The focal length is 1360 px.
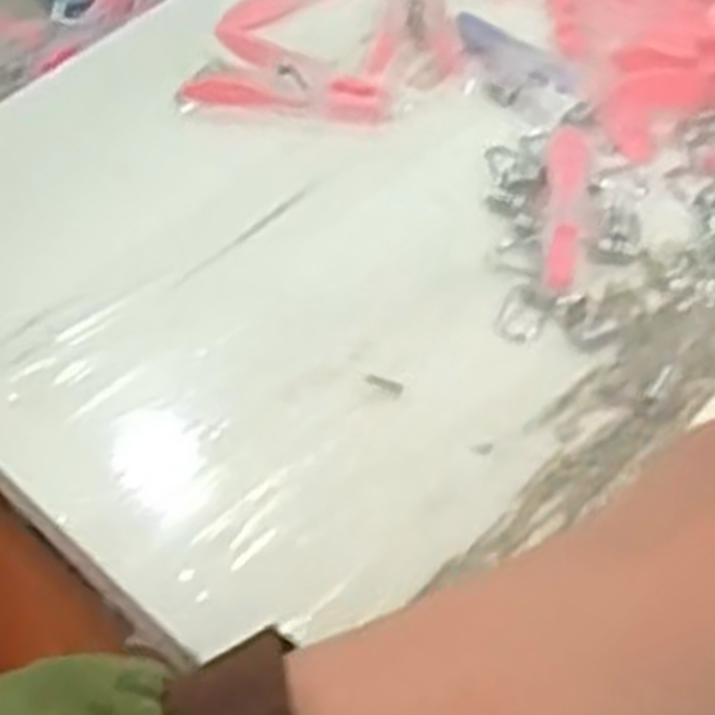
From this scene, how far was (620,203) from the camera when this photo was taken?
46.1cm

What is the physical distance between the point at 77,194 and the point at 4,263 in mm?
39

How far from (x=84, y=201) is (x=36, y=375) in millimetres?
77

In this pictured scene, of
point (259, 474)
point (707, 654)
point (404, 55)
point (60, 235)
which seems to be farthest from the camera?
point (404, 55)

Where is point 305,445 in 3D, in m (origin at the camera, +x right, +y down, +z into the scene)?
(-0.016, 0.027, 0.416)

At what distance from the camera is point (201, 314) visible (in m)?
0.451

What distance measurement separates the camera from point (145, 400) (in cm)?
43.2

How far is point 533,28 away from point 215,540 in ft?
0.806

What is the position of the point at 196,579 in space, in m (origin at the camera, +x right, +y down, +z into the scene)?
(-0.047, 0.065, 0.402)

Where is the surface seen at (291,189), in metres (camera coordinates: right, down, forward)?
(-0.023, -0.060, 0.482)

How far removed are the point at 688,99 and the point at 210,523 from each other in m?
0.231

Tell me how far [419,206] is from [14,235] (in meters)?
0.143

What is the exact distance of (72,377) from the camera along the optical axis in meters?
0.439

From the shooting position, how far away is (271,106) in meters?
0.505

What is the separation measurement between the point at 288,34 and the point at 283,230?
0.333ft

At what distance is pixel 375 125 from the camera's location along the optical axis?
50.0 centimetres

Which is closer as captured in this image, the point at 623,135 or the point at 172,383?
the point at 172,383

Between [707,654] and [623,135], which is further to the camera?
[623,135]

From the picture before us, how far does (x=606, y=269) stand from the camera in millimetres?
448

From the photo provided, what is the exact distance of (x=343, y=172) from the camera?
1.594 feet

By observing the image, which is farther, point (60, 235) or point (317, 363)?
point (60, 235)

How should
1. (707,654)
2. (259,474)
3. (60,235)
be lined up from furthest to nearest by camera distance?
(60,235) > (259,474) > (707,654)

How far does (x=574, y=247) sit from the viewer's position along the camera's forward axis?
446 millimetres
